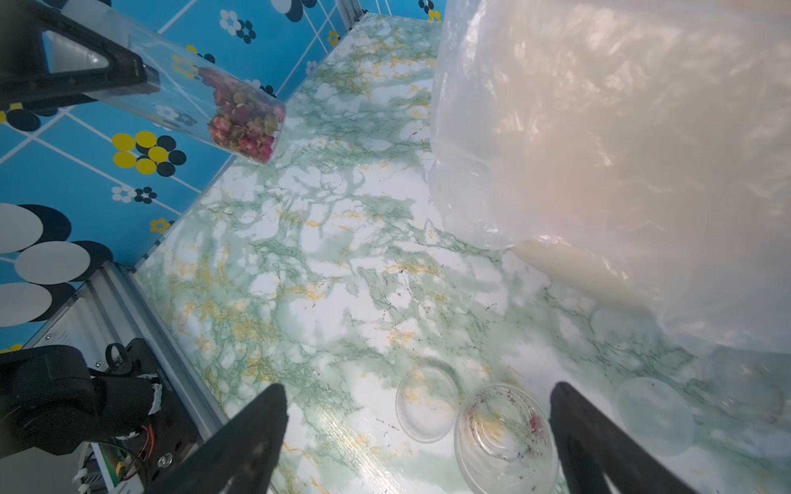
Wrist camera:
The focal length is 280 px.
To aim the arm at the empty jar at [504, 427], jog it 90mm right and 185mm down.
You point straight at the loose lid after moving 14mm right and 188mm down.
Distance from the fingertips to the held jar at [201, 103]: 255mm.
Taken left-right from the claw, the dried flower tea is located 143mm left.
Ignoring sideways offset, the dried flower tea is ahead of the fingertips along the gripper's axis by 190mm.
